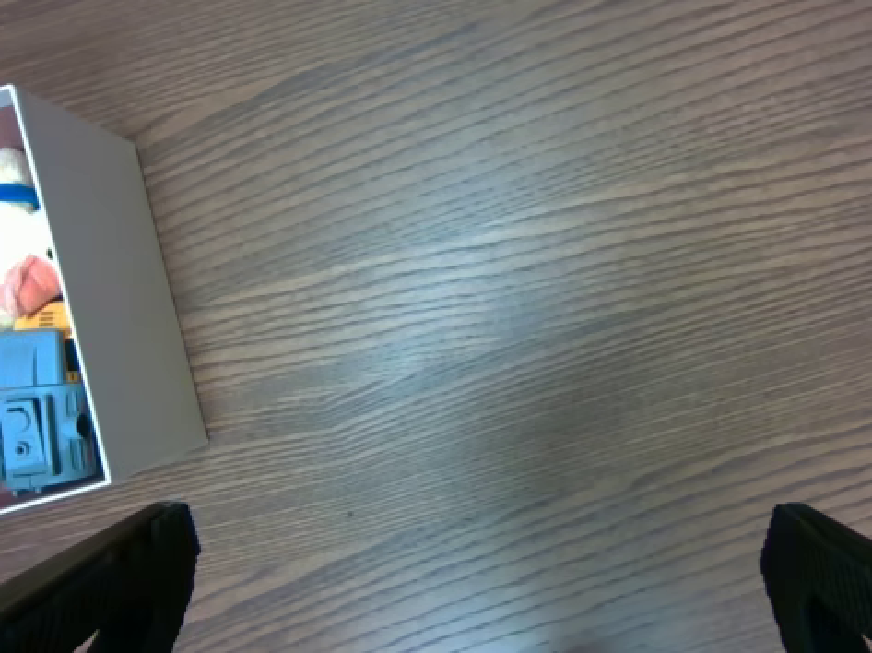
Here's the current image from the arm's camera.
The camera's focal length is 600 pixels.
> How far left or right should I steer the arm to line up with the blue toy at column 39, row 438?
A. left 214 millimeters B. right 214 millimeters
A
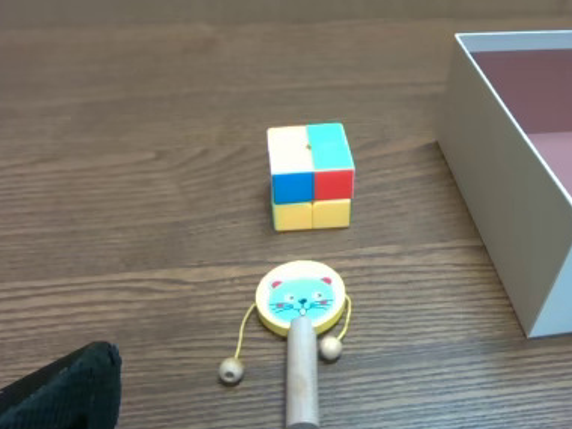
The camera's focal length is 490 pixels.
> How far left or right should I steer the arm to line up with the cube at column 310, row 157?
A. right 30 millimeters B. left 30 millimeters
B
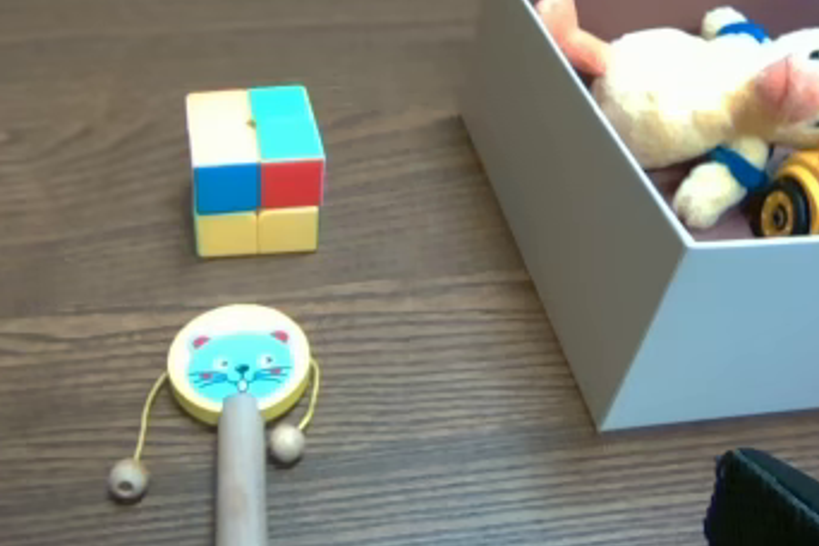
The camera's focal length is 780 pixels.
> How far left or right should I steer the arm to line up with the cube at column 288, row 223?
Left 18 millimeters.
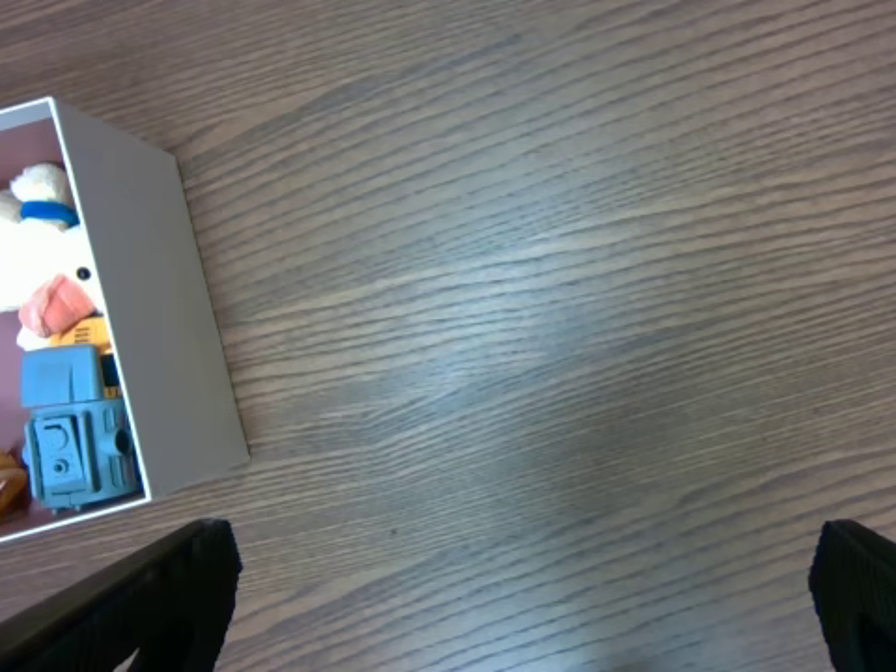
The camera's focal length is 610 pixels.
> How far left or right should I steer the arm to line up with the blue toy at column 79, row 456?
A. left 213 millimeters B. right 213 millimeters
A
